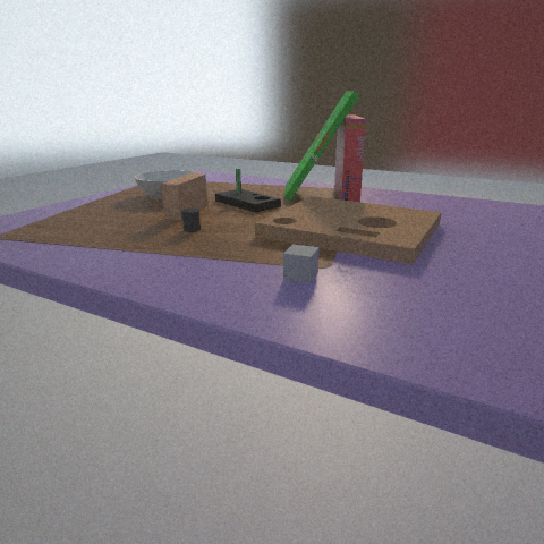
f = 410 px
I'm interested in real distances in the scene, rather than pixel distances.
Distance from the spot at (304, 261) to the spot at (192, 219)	0.209 m
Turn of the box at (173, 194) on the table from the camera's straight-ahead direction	18 degrees
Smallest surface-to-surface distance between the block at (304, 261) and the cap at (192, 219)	0.177 m
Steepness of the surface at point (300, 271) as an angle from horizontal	90 degrees
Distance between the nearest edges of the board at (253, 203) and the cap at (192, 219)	0.106 m
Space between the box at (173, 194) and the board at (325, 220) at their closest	0.131 m
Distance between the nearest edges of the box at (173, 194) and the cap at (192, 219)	0.038 m
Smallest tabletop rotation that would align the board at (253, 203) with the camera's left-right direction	47 degrees
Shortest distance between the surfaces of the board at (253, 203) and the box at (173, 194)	0.027 m
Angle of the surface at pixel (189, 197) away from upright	0 degrees
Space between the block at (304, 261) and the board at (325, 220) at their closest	0.066 m
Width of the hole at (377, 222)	0.049 m
